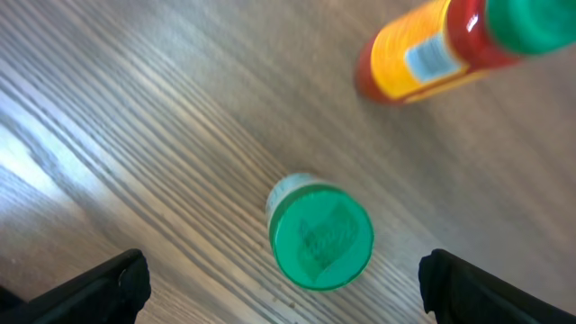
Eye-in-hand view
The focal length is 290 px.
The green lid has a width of 6 centimeters.
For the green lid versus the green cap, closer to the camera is the green cap.
